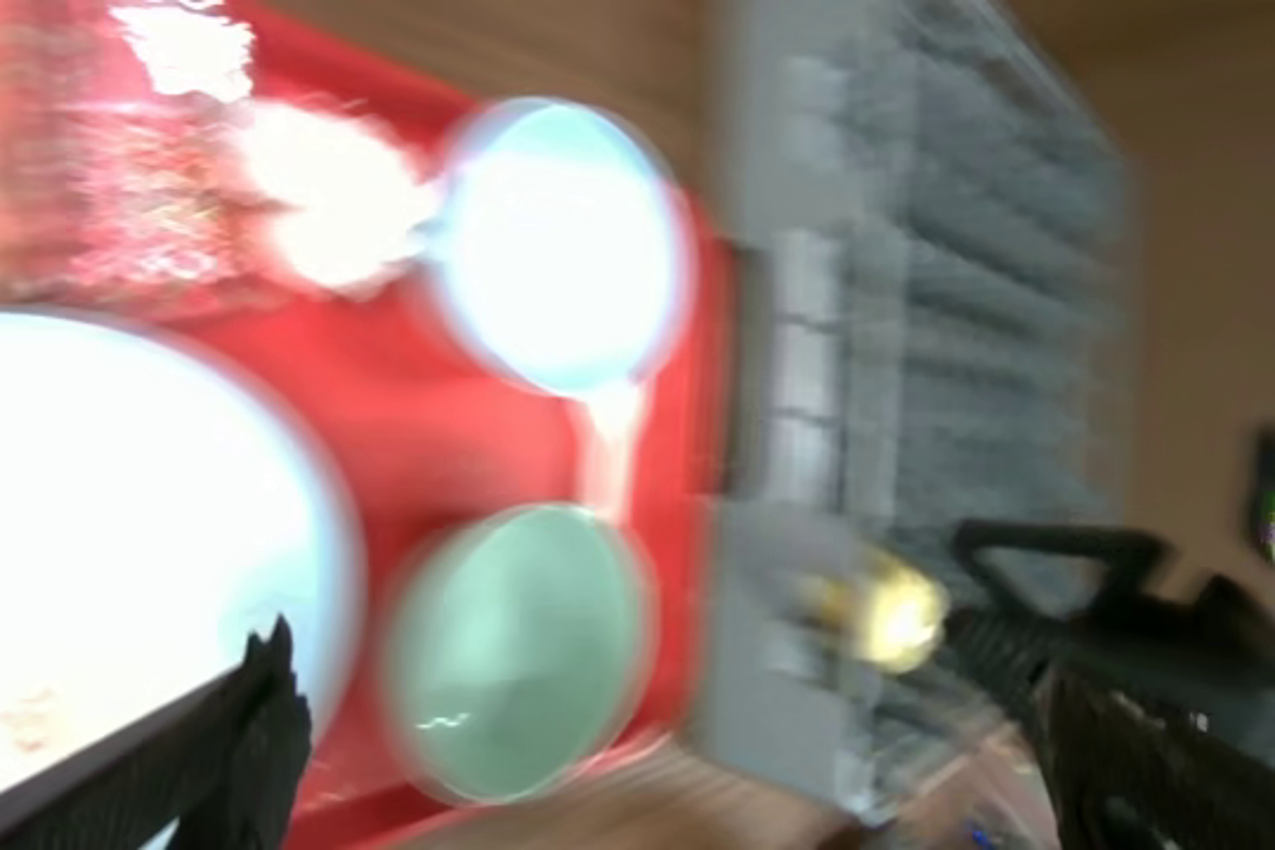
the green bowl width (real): 4.4 inches
